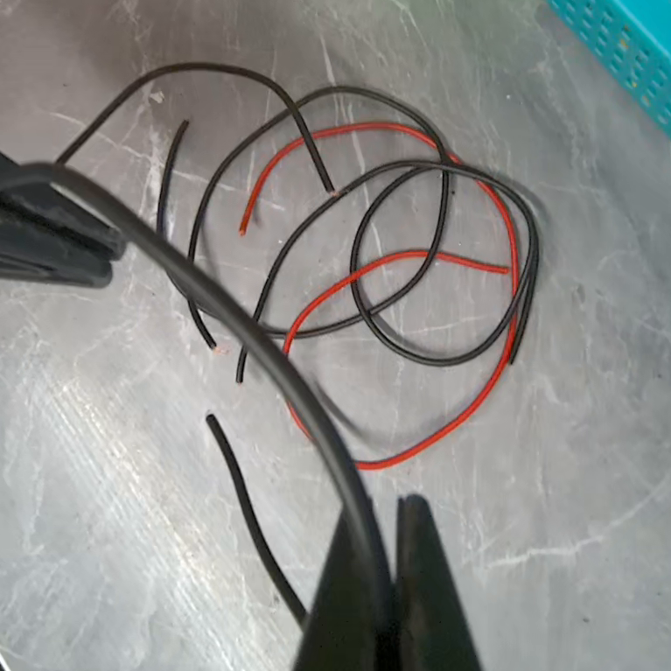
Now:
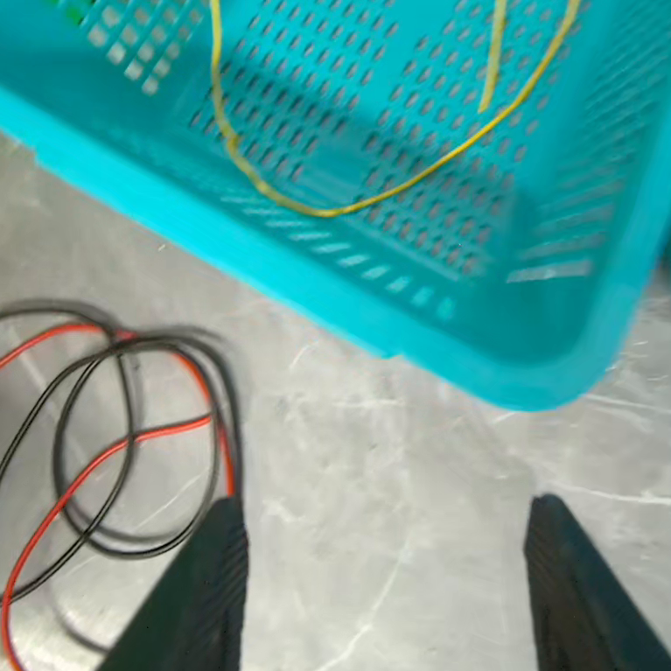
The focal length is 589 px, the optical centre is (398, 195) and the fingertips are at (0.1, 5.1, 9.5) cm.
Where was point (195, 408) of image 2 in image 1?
[496, 255]
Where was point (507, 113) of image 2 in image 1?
out of view
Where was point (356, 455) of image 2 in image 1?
[639, 375]
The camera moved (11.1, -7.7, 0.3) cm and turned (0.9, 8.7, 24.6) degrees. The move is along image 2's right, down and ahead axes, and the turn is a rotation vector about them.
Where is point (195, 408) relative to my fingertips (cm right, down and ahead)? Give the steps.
In image 1: (496, 255)
Lens distortion: small
Without the rotation = (496, 255) rotated by (-0.9, -8.7, -24.6) degrees = (426, 236)
Shift in x = 426 − 195 = 231 px
Pixels from centre = 426 − 398 = 28 px
Depth = (focal length × move right − pixels from centre × move ahead) / shift = (589 × 11.1 − 28 × 0.3) / 231 = (6537.9 − 8.4) / 231 = 6529.5 / 231 = 28.3 cm
Right of the camera ≈ -9.8 cm
Down from the camera ≈ 9.5 cm
From the fingertips = (right, down, depth) − fingertips = (-9.8, 9.5, 28.3) − (0.1, 5.1, 9.5) = (-9.9, 4.4, 18.8) cm
Would closing now pinch that exact spot? no
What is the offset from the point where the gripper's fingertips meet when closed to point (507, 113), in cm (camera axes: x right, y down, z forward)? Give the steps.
In image 1: out of view, so can't triangulate
Estimated depth ≈ 30.9 cm
Right of the camera ≈ 5.7 cm
Down from the camera ≈ -4.0 cm
From the fingertips = (right, down, depth) − fingertips = (5.7, -4.0, 30.9) − (0.1, 5.1, 9.5) = (5.6, -9.1, 21.4) cm
Would closing now pinch that exact spot? no
